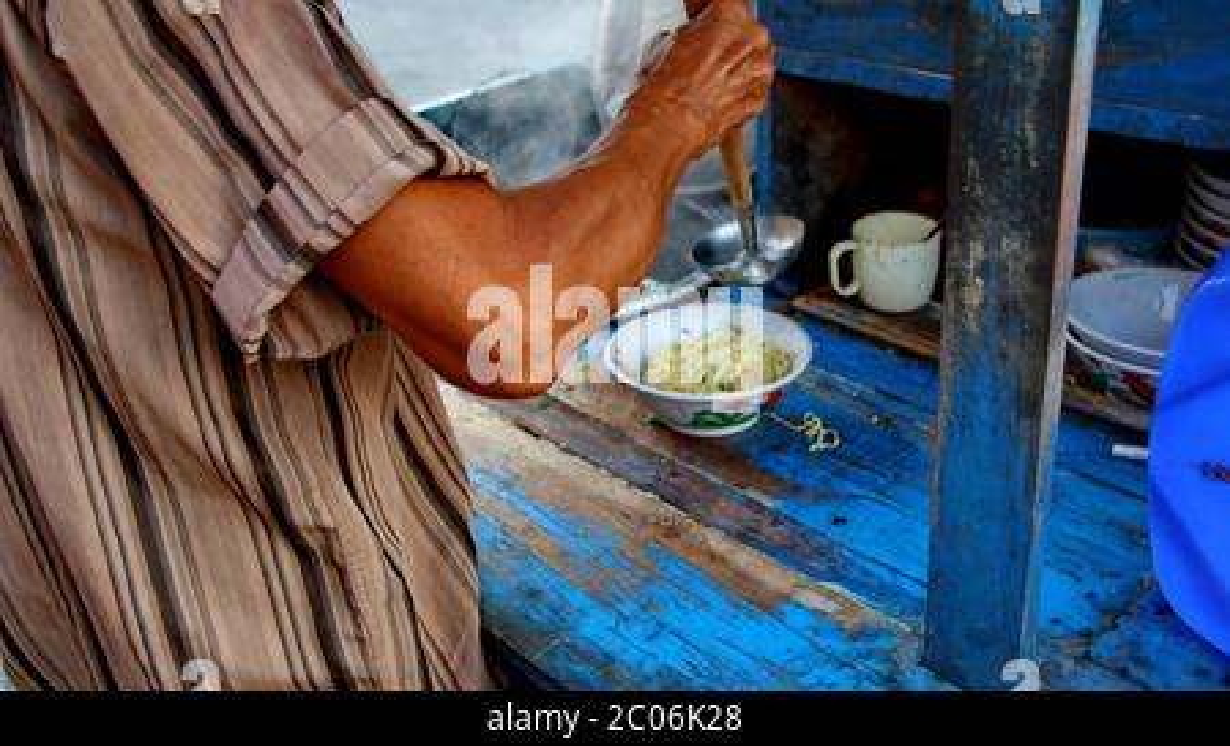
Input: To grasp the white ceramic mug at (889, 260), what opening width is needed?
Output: Around 0.3 feet across.
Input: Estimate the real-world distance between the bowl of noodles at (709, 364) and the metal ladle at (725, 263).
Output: Looks like 0.7 feet.
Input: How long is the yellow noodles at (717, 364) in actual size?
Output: That's around 0.4 feet.
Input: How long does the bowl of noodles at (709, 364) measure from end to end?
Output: 0.6 feet or so.
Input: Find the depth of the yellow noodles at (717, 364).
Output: 4.8 feet or so.
